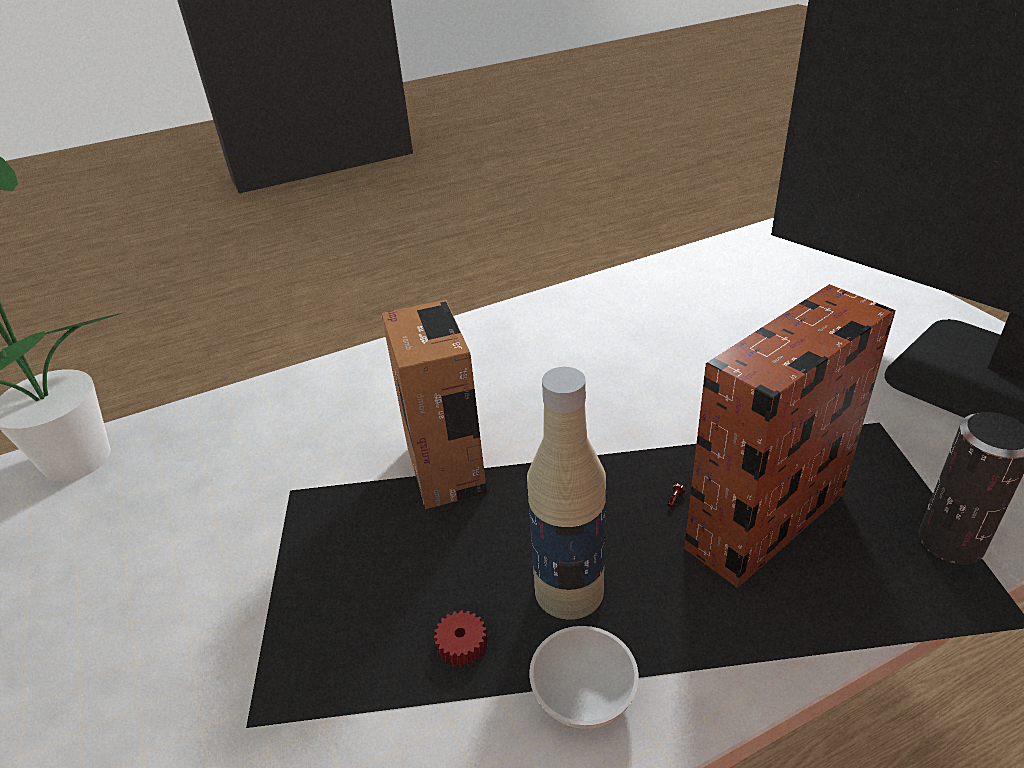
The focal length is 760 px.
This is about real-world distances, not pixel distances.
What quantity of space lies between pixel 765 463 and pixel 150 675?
0.520 meters

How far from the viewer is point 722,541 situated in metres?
0.639

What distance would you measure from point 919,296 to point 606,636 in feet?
2.256

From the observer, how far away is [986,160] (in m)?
0.747

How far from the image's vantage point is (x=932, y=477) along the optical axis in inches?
29.13

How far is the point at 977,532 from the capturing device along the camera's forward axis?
0.626m

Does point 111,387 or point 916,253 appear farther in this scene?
point 111,387

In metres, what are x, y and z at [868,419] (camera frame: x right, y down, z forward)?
(0.382, 0.038, 0.812)

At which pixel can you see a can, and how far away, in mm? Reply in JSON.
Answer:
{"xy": [974, 488], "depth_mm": 602}

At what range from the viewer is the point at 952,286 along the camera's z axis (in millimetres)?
829

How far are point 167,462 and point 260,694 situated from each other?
12.98 inches

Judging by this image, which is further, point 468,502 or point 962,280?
point 962,280

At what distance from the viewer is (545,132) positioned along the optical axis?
3.994m

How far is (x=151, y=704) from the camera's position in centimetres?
60.0

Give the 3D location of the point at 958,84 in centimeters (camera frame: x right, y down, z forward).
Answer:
(43.3, -29.0, 73.5)

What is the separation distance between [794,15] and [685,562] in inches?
238.59

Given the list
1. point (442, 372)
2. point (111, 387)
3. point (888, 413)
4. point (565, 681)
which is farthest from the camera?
point (111, 387)

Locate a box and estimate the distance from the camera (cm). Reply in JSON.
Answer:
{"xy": [781, 428], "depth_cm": 55.6}

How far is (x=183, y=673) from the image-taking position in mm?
620
